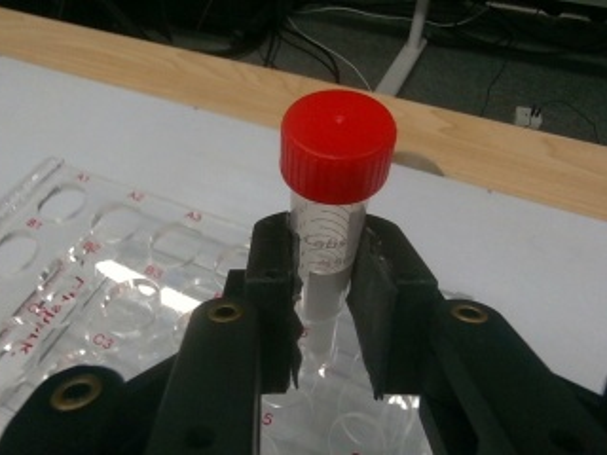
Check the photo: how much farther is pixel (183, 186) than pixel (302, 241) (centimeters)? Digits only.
16.1
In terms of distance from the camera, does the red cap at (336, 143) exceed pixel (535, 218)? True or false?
false
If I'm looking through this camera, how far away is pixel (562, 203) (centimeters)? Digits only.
26.5
